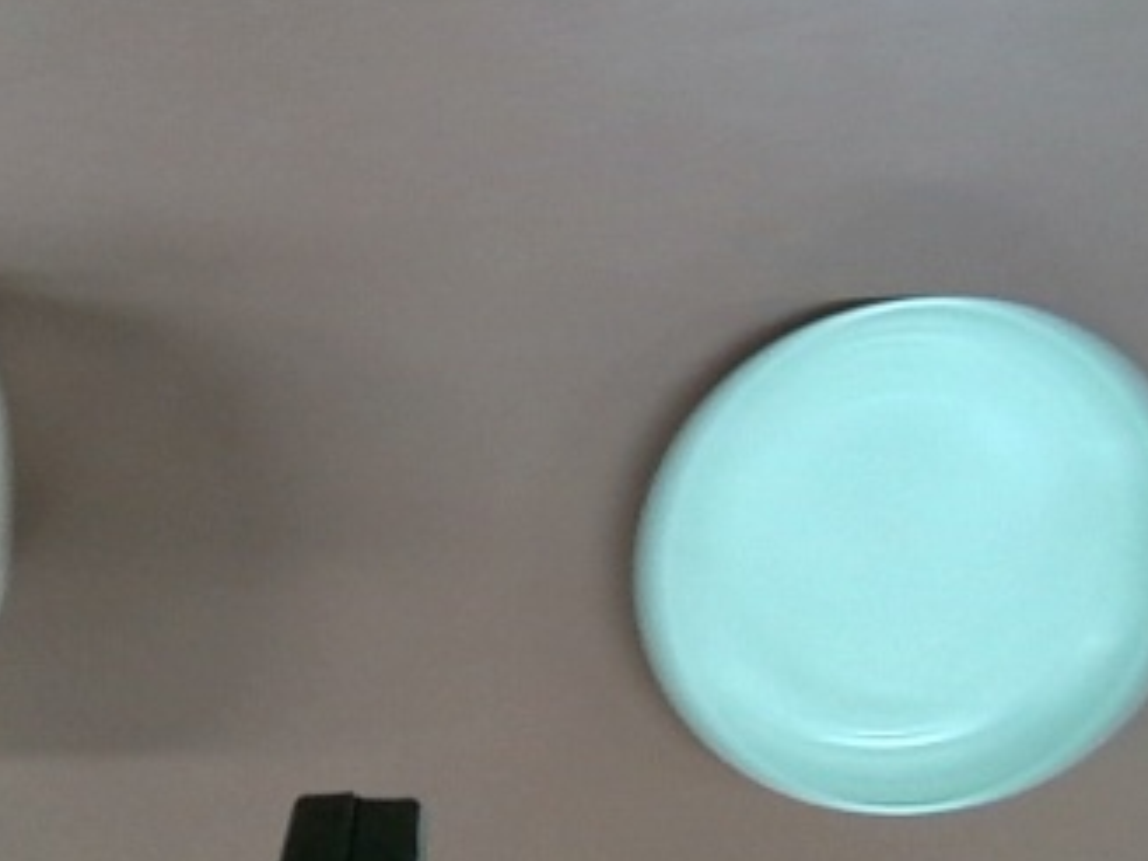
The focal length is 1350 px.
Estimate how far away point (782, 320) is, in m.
0.497
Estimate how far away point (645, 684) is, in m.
0.525
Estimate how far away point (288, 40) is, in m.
0.475
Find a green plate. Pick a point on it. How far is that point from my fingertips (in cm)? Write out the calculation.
Where the fingertips would meet: at (368, 836), depth ≈ 15.5 cm
Green plate: at (922, 530), depth ≈ 50.6 cm
Ahead = object depth - fingertip depth = 50.6 - 15.5 = 35.1 cm
Right of the fingertips ≈ 18.6 cm
Down from the fingertips ≈ 0.6 cm
Straight-line distance = √(ahead² + right² + down²) = √(35.1² + 18.6² + 0.6²) = 39.7 cm
